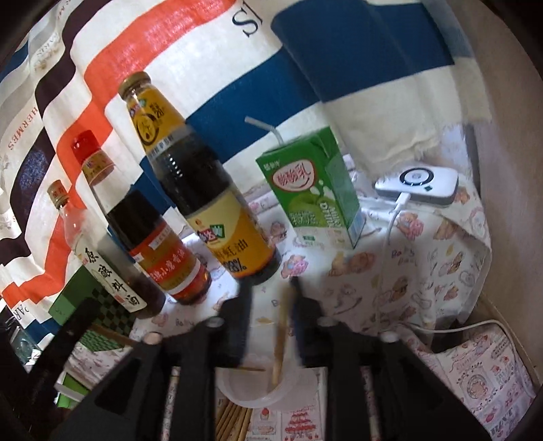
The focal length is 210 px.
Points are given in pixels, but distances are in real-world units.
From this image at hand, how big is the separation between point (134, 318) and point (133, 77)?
1.135ft

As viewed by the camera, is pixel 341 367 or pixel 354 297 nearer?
pixel 341 367

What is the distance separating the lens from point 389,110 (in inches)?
3.44

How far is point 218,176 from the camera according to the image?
0.557 ft

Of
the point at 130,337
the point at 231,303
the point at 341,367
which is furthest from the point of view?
the point at 130,337

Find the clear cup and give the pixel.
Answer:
(258, 390)

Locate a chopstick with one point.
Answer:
(281, 339)

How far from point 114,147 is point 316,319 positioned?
271 mm

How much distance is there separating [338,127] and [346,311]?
194mm

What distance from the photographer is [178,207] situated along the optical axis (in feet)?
0.574

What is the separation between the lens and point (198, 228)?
0.178 meters

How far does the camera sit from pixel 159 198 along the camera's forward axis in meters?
0.215

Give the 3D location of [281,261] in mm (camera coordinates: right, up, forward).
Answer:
(12, -35, 224)

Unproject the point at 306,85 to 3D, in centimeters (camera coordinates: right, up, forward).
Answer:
(3.4, 13.2, 15.6)

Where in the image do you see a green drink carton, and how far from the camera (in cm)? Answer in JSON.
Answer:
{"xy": [312, 190], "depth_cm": 17.0}

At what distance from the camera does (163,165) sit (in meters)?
0.152

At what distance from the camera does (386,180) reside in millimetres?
209

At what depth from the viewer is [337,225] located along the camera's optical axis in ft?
0.579

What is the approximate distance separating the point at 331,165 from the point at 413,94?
8.6 cm

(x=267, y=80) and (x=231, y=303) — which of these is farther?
(x=267, y=80)
